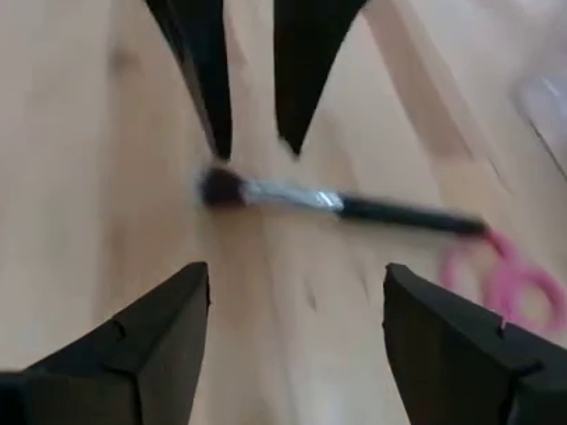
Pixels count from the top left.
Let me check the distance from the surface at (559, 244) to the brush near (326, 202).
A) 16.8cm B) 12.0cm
B
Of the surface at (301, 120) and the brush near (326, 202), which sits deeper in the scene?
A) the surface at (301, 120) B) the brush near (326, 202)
B
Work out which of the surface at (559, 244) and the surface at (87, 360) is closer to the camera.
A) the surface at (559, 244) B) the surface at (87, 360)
B
